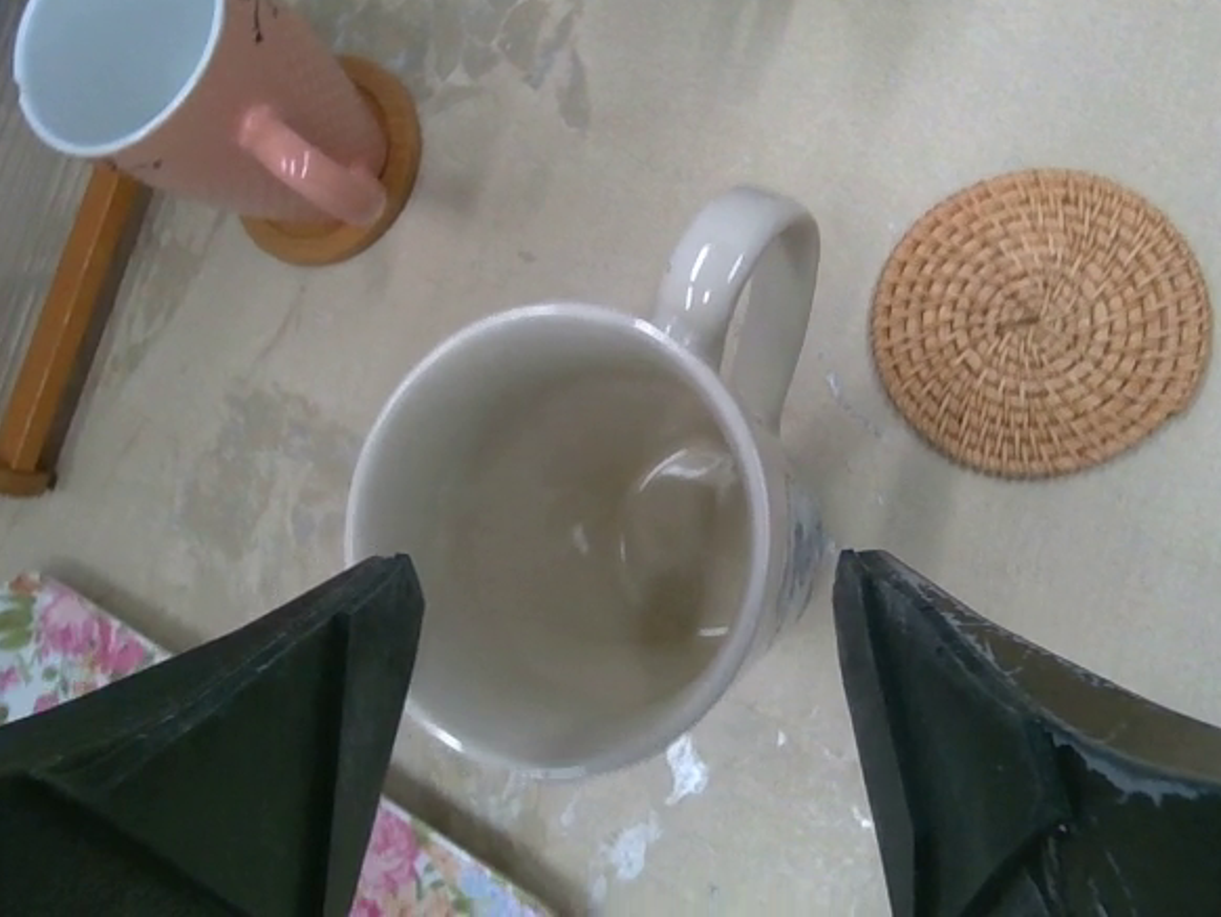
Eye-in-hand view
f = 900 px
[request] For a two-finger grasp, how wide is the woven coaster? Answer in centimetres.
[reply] 10.1 centimetres
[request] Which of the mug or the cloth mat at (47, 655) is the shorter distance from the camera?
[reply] the mug
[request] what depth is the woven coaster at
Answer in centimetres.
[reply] 28.0 centimetres
